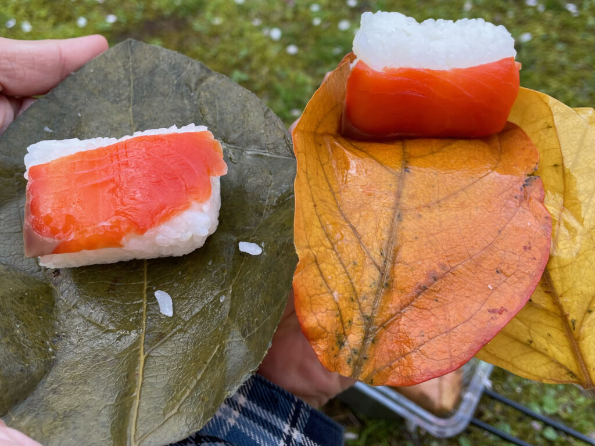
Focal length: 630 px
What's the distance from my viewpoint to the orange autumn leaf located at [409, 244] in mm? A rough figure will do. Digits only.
152
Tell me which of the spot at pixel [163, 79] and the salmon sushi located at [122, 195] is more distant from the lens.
spot at pixel [163, 79]
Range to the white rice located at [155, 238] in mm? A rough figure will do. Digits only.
170
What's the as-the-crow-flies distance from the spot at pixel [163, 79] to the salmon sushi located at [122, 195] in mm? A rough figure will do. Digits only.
45
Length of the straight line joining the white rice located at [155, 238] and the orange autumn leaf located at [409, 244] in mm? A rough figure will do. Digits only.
68
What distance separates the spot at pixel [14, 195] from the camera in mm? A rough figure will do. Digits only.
183
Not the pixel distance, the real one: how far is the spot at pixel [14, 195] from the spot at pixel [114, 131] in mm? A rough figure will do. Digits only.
35
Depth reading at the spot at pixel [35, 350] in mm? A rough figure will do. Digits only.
170
